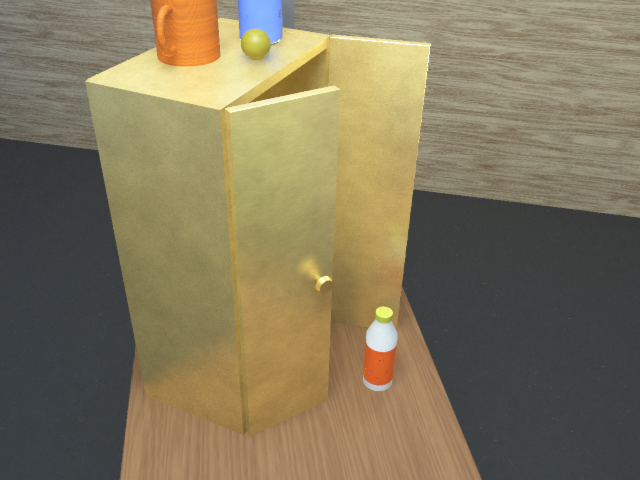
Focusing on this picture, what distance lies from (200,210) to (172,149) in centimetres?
9.1

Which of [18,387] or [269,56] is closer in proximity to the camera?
[269,56]

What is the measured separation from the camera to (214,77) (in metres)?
0.865

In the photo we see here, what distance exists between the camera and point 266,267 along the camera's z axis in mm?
931

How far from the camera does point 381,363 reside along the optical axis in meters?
1.163

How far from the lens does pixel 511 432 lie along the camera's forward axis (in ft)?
7.574

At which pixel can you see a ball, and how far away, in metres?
(255,44), 0.896 metres

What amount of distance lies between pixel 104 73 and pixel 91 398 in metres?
1.821

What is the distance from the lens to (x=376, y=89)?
1.053m

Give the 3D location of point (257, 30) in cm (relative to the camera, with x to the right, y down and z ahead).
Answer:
(-8.7, -29.3, 90.1)

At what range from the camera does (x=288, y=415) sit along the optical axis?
3.733ft

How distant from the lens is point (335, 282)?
1.295 m

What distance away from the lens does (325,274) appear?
3.298ft

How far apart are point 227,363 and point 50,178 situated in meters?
3.123

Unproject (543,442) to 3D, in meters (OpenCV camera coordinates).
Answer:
(0.789, 0.715, 2.275)

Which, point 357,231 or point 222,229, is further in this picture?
point 357,231

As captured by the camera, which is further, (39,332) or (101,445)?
(39,332)

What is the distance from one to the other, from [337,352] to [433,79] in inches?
94.09
